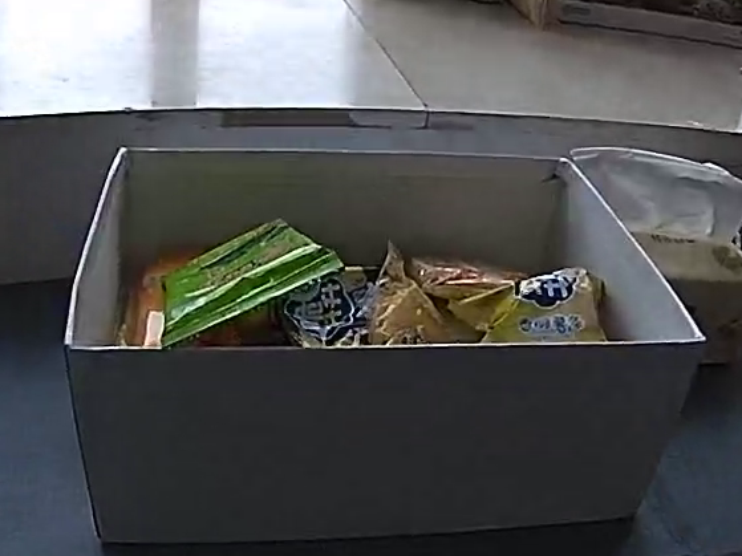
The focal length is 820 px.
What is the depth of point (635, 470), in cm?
40.3
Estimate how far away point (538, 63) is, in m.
0.68
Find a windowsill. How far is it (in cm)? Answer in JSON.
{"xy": [239, 40], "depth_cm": 66.0}
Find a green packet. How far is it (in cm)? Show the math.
Pixel: (232, 280)
Opposite edges: (163, 314), (311, 241)
Span in pixels = sqrt((311 - 163)^2 + (314 - 241)^2) = 165 px
True span: about 7.2 cm
Depth = focal length * true span / span in pixels = 820 * 7.2 / 165 = 35.8 cm
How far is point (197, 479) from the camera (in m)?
0.36
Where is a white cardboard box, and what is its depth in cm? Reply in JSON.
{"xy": [438, 435], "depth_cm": 36.7}
